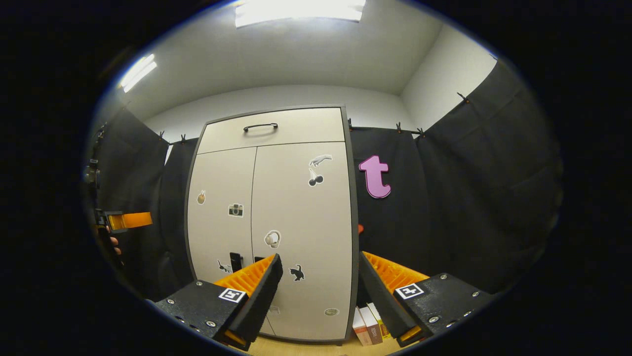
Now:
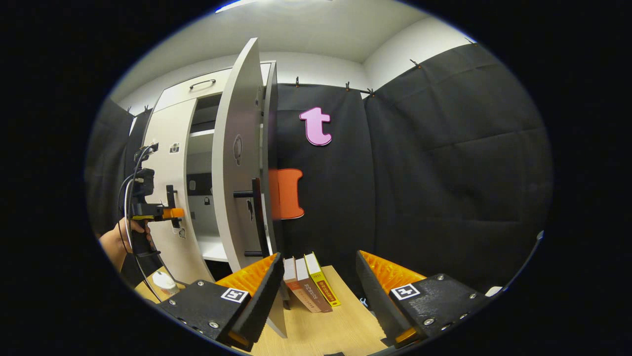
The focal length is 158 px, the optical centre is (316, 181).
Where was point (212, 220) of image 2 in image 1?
hidden
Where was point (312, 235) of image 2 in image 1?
hidden
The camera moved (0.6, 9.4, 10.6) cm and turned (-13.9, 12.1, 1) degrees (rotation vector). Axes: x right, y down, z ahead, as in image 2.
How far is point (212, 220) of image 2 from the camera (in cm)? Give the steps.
Same point in image 1: hidden, so can't triangulate
Depth: about 63.7 cm
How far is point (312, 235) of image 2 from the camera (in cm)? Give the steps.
Same point in image 1: hidden, so can't triangulate
Depth: about 84.3 cm
